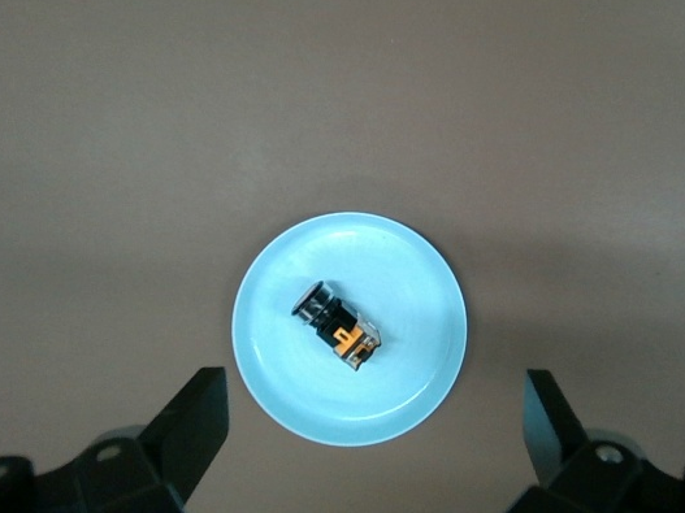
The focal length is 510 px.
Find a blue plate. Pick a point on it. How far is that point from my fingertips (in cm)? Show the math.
Where the fingertips would meet: pixel (375, 397), depth ≈ 16.4 cm
Blue plate: pixel (378, 265), depth ≈ 41.3 cm
Forward = object depth - fingertip depth = 41.3 - 16.4 = 24.9 cm
Right of the fingertips ≈ -1.3 cm
Down from the fingertips ≈ -1.4 cm
Distance = √(forward² + right² + down²) = √(24.9² + (-1.3)² + (-1.4)²) = 25.0 cm
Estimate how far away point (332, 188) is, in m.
0.419
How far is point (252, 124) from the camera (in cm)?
41.9
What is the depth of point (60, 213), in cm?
41.7
